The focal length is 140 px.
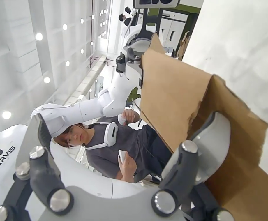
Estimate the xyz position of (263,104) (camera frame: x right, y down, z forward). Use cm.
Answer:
(19.8, -0.9, 21.7)

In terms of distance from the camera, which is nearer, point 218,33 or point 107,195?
point 218,33

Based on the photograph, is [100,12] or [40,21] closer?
[40,21]

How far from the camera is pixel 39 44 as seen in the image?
152.91 inches

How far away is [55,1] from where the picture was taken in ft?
12.11

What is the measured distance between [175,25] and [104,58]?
5.37 m

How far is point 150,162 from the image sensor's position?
860mm

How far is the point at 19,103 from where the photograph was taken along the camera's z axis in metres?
3.71

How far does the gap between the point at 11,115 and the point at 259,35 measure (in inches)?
198.77

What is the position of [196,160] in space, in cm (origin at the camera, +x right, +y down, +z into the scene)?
(3.4, 2.6, 7.7)

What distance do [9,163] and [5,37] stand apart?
172.70 inches

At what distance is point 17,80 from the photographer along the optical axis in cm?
360.7

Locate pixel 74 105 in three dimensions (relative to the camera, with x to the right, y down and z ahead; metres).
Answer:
(-0.240, -0.022, 0.534)

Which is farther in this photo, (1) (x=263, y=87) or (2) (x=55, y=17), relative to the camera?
(2) (x=55, y=17)

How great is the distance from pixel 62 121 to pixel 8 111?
437.6 cm

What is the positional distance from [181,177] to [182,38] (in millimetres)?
1109

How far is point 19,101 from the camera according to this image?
12.162 ft

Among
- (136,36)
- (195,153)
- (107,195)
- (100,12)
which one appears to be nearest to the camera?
(195,153)

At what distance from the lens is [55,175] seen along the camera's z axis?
0.219 ft

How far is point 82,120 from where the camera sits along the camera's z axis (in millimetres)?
547

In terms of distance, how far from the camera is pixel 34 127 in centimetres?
8.9

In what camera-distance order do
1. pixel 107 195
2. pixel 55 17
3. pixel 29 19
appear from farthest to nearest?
pixel 55 17
pixel 29 19
pixel 107 195

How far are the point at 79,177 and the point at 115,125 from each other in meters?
0.50
